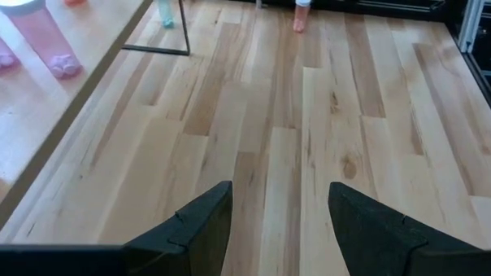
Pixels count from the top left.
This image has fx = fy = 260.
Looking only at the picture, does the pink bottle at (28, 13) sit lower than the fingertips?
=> no
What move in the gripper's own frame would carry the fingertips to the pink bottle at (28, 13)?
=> left: 16.9cm, up: 8.1cm, forward: 10.0cm
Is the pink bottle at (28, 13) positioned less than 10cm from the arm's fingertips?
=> no
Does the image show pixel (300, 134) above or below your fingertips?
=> above
